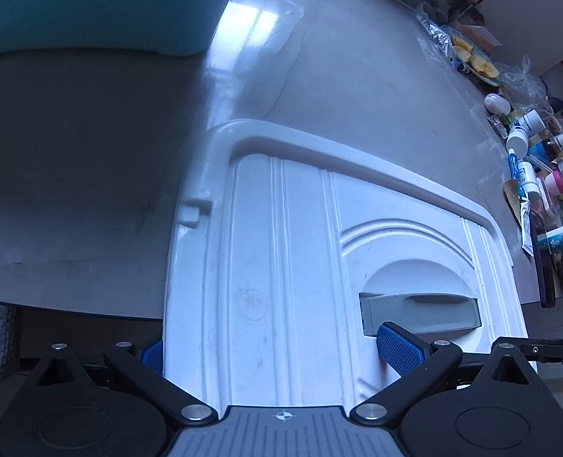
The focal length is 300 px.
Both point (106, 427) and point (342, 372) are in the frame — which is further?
point (342, 372)

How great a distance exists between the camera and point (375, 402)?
0.06 meters

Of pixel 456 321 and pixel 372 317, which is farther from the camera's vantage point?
pixel 456 321

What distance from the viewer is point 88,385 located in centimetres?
5.8

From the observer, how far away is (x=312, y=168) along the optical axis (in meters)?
0.16

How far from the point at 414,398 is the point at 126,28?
0.25 metres

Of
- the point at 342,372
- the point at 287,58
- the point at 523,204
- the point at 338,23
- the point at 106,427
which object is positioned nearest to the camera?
the point at 106,427

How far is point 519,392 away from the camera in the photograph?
0.05m

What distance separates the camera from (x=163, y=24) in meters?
0.16

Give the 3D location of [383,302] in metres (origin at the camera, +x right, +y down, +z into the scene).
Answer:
(0.051, 0.036, 0.138)

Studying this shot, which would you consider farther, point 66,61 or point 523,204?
point 523,204

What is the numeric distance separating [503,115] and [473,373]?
64.7 cm

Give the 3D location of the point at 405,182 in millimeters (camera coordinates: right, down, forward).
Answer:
(81, -31, 182)

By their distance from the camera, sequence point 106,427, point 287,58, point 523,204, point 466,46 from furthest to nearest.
point 466,46
point 523,204
point 287,58
point 106,427

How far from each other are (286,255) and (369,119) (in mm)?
170

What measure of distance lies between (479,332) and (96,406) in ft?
0.76

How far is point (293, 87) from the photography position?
0.22 m

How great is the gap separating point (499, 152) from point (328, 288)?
46.2 cm

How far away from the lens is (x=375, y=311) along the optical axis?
0.13 metres

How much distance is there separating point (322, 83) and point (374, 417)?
0.25 m

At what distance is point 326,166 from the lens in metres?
0.16

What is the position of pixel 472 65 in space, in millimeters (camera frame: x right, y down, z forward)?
(445, -398, 518)

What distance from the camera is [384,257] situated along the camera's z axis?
6.10 inches
